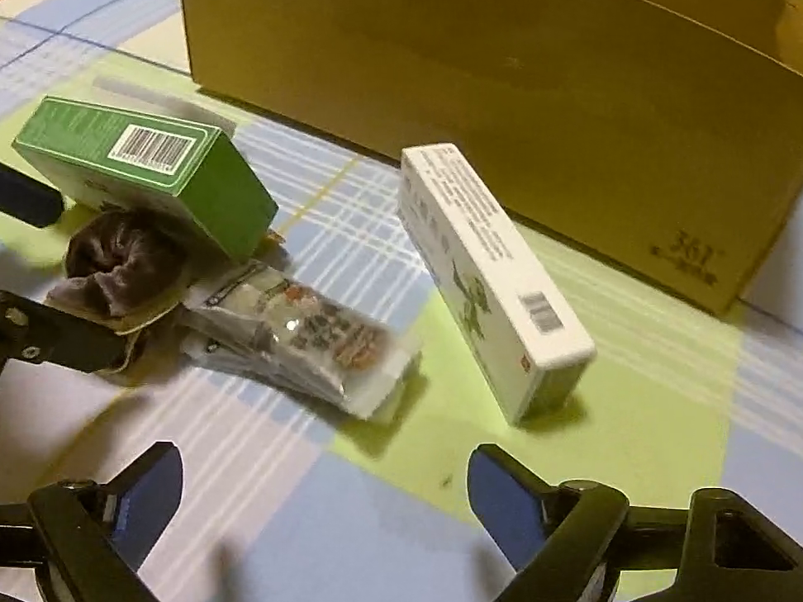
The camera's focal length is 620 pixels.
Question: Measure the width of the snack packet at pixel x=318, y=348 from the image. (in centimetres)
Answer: Around 4 centimetres

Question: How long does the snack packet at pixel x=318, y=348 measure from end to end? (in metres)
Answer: Around 0.08 metres

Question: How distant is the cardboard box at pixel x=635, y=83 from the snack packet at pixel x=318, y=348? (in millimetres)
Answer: Around 160 millimetres

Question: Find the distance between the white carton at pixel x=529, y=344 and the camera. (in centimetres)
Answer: Around 20 centimetres

